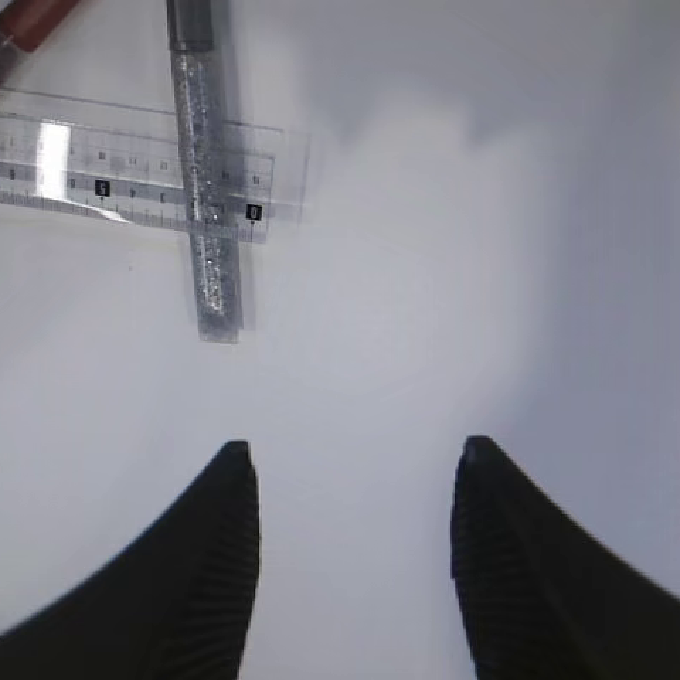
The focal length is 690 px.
Seen from the wrist camera, the ruler is offset from the fingertips by 95 mm to the left.
Seen from the wrist camera, the silver glitter glue pen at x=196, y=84 is offset from the fingertips by 46 mm to the left.
In the pointing direction, the distance still to close between the jaws and the ruler is 132 mm.
To aim directly at the silver glitter glue pen, the end effector must shift, in its own camera frame, up.
In the pointing direction, the distance still to close between the jaws and the silver glitter glue pen is 129 mm.
For the arm to point straight at the ruler, its up/down shift in the gripper's own frame is 24 mm up.
